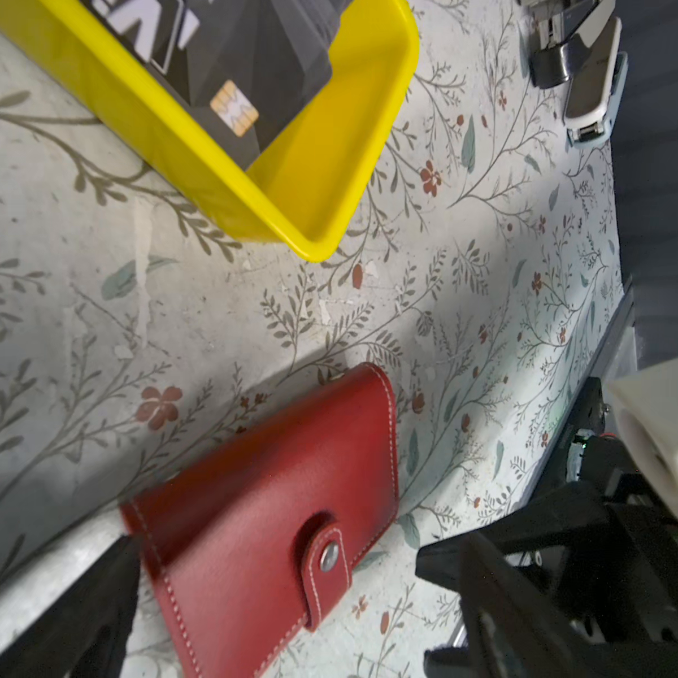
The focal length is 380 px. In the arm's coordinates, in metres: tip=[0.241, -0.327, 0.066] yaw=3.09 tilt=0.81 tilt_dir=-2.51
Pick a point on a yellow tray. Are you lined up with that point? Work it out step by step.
Yellow tray: pixel (341, 194)
Spot straight below the gripper: (252, 524)
Error right in the image ≈ 0.022 m
Error up in the image ≈ 0.091 m
Image right, in the arm's axes = (cos(yaw), sin(yaw)) = (cos(3.09), sin(3.09)) = (-0.999, 0.052)
Image up, in the arm's axes = (-sin(yaw), cos(yaw)) = (-0.052, -0.999)
Move = error right · image right + error up · image up = 0.022 · (-0.999, 0.052) + 0.091 · (-0.052, -0.999) = (-0.027, -0.090) m
Target = tip + move = (0.241, -0.327) + (-0.027, -0.090) = (0.214, -0.417) m
Length of the move = √((-0.027)² + (-0.090)²) = 0.094 m
Lined up (within 0.02 m)? 0.094 ≥ 0.02, so no
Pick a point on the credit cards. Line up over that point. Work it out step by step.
Credit cards: pixel (253, 64)
Spot straight below the gripper: (252, 524)
Error right in the image ≈ -0.008 m
Error up in the image ≈ 0.116 m
Image right, in the arm's axes = (cos(yaw), sin(yaw)) = (cos(3.09), sin(3.09)) = (-0.999, 0.052)
Image up, in the arm's axes = (-sin(yaw), cos(yaw)) = (-0.052, -0.999)
Move = error right · image right + error up · image up = -0.008 · (-0.999, 0.052) + 0.116 · (-0.052, -0.999) = (0.002, -0.116) m
Target = tip + move = (0.241, -0.327) + (0.002, -0.116) = (0.243, -0.443) m
Length of the move = √(0.002² + (-0.116)²) = 0.116 m
Lined up already (within 0.02 m)? 0.116 ≥ 0.02, so no
